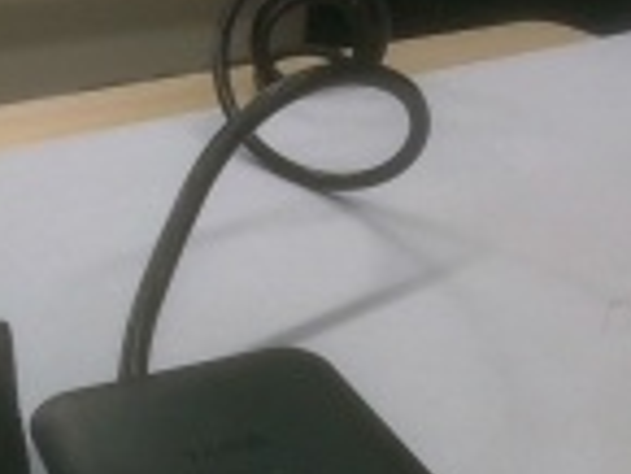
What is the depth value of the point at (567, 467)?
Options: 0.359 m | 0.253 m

0.253 m

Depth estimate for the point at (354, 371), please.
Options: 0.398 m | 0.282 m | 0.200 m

0.282 m

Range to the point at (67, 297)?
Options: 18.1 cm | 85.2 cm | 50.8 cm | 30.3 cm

30.3 cm

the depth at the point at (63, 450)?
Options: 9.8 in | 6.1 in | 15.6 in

6.1 in

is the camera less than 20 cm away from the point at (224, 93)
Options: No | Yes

No

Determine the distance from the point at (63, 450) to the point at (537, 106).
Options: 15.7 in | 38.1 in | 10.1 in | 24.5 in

15.7 in

